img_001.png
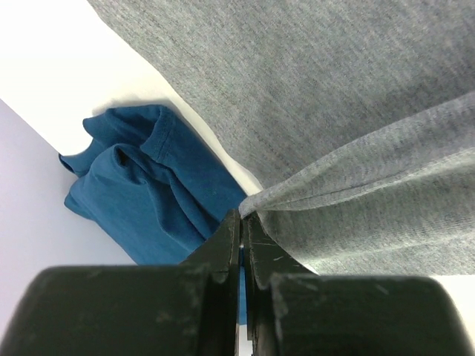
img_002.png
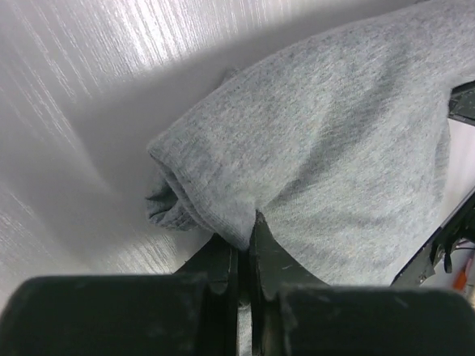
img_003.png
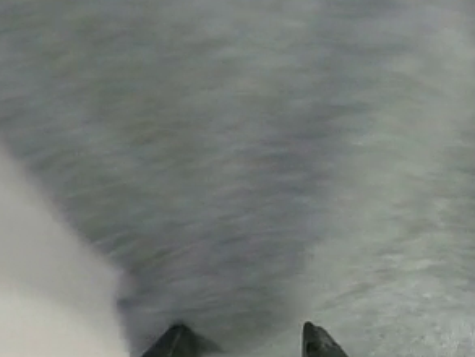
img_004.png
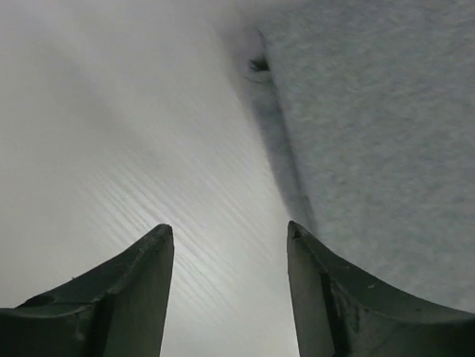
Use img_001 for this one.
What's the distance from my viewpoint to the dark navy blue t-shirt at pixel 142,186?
180 mm
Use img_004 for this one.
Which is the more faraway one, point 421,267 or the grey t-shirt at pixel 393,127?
Point 421,267
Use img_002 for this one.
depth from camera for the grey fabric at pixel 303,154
135 mm
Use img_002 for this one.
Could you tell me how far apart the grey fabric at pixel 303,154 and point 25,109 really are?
99 mm
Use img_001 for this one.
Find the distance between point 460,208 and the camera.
113 mm
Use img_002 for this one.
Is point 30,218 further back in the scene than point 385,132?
No
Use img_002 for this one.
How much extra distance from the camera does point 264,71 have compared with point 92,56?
25 mm
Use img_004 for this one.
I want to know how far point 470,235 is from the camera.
253 mm
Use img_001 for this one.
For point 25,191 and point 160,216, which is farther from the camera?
Point 25,191
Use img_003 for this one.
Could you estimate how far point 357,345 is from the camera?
171 mm
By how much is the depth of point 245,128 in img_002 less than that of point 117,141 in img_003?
23 mm
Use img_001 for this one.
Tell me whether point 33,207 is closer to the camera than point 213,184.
No
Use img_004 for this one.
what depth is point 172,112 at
213 mm
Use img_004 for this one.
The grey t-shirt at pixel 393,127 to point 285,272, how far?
116 mm
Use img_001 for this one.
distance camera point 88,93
186 mm
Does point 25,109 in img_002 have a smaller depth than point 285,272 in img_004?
Yes
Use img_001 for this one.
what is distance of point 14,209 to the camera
301 mm
